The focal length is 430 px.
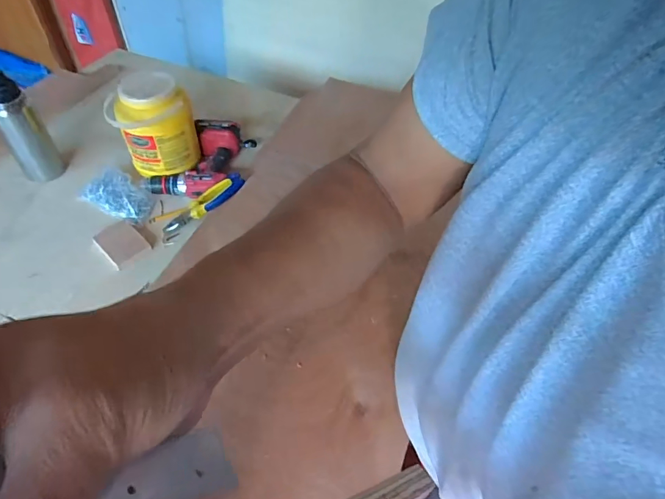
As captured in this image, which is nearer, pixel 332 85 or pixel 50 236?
pixel 50 236

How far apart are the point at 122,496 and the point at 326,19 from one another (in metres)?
1.65

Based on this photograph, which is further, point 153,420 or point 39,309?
point 39,309

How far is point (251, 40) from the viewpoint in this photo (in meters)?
1.65

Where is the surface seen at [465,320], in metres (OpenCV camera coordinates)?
(0.103, 0.055, 0.332)

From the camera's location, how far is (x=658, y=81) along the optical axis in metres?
0.19

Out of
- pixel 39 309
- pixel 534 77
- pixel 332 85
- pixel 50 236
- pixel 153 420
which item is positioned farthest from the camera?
pixel 332 85

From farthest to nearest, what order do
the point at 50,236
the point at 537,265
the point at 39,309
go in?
the point at 50,236
the point at 39,309
the point at 537,265

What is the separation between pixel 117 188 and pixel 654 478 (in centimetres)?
102.0

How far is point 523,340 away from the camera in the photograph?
0.871ft

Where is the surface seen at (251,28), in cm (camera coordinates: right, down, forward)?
(-31.4, -85.2, 162.1)

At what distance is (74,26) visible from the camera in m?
2.22

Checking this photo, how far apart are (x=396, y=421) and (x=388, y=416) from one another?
1.2 centimetres

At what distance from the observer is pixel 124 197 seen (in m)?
0.94

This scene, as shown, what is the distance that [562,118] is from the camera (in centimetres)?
22.1

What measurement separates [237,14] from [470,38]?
5.333ft

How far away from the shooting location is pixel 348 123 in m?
0.98

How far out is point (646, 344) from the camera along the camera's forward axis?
0.583 feet

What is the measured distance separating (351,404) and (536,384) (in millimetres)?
453

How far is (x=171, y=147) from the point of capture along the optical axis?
3.067ft

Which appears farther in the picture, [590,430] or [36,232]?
[36,232]

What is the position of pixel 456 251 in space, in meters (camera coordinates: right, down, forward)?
(0.096, 0.002, 0.332)

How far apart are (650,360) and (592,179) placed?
0.291ft
